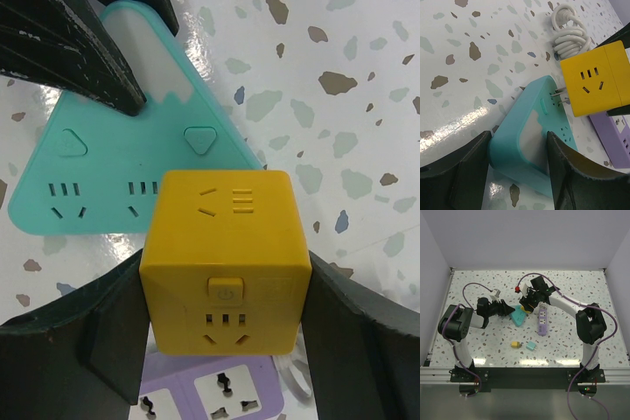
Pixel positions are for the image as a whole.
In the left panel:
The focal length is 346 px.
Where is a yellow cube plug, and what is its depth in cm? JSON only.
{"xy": [224, 254], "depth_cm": 11.5}
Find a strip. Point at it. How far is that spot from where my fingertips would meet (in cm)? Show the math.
Where the fingertips would meet: pixel (226, 256), depth ≈ 14.9 cm
Strip: pixel (117, 183), depth ≈ 18.1 cm
Forward = object depth - fingertip depth = 18.1 - 14.9 = 3.2 cm
Right of the fingertips ≈ -5.7 cm
Down from the fingertips ≈ -3.4 cm
Distance = √(forward² + right² + down²) = √(3.2² + (-5.7)² + (-3.4)²) = 7.4 cm
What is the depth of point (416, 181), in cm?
23.4
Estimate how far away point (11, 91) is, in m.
0.206
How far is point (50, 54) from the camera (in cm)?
13.4
